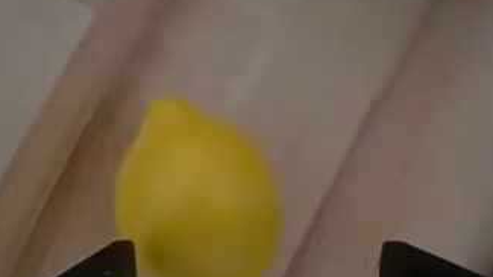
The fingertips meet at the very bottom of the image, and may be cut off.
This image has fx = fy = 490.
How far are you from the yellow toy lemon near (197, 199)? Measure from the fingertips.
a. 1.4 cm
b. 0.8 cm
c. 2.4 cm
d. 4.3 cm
d
